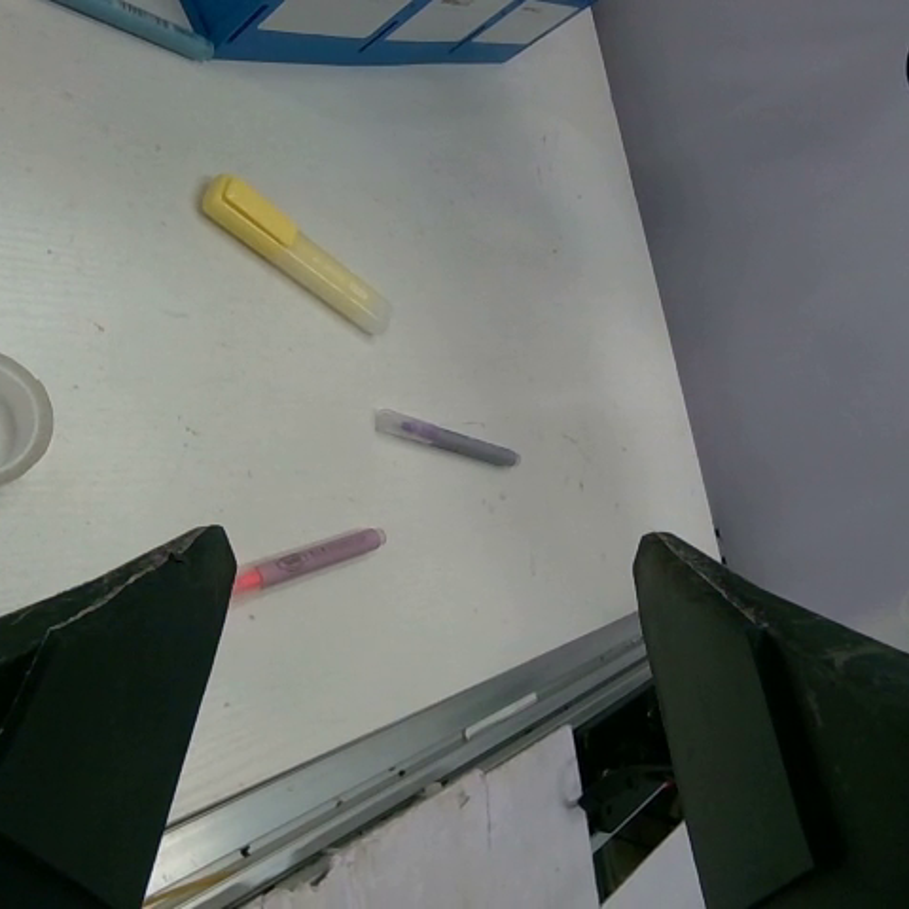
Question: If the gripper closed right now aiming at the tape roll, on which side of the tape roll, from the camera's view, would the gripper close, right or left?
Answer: right

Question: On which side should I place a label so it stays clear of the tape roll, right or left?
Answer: right

